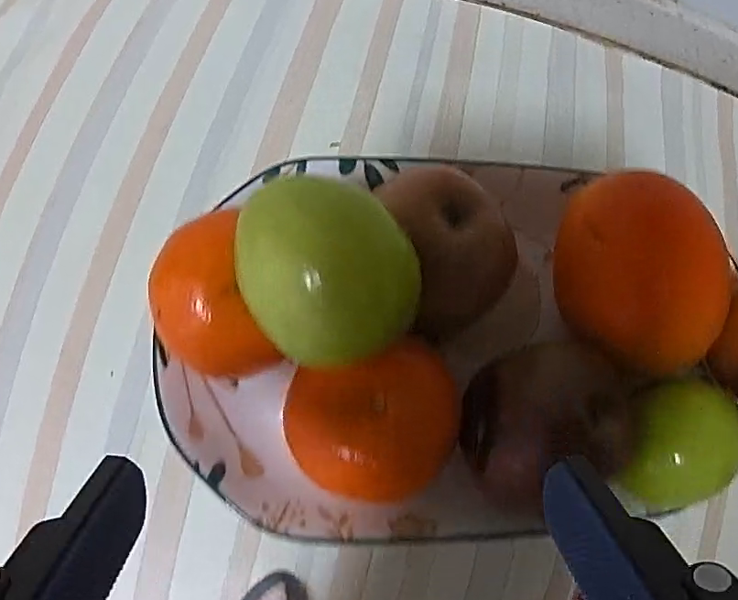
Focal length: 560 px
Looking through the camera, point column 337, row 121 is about 27.6 cm away.
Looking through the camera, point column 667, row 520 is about 23.4 cm away.
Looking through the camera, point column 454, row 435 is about 19.3 cm away.
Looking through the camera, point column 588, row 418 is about 17.6 cm away.
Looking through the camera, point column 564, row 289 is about 20.9 cm away.
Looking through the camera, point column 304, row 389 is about 18.9 cm away.
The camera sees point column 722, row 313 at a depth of 19.1 cm.
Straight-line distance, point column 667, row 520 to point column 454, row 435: 13.9 cm.
